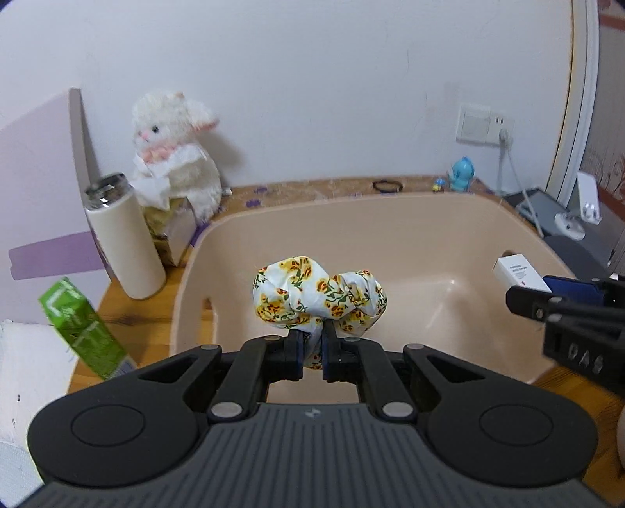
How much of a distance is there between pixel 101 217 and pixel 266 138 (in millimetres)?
355

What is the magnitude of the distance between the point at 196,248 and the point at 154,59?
0.436 m

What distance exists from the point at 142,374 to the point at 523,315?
199 mm

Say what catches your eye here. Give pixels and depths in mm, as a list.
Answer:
- beige plastic basin [390,211]: 280 mm
- plush bunny [176,152]: 395 mm
- green carton [84,328]: 186 mm
- tissue box [172,226]: 373 mm
- white thermos [125,242]: 282 mm
- white box [518,272]: 167 mm

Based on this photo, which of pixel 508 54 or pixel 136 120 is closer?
pixel 136 120

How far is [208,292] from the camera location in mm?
224

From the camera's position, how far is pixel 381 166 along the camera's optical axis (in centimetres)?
58.8

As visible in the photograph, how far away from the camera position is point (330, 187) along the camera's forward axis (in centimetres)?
55.4

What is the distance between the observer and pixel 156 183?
1.180 ft

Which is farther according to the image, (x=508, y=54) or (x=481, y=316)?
(x=508, y=54)

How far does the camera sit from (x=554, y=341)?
0.102 meters

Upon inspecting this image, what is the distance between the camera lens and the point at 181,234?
0.399 meters

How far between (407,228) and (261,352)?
240 mm

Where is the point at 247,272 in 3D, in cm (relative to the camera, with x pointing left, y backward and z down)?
(6.5, -28.4, 1.7)

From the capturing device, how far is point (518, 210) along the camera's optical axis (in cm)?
55.8

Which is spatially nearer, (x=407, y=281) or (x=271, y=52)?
(x=407, y=281)

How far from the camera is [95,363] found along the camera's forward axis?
0.199 meters

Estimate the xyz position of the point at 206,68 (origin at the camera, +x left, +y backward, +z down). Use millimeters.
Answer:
(191, -419, -331)
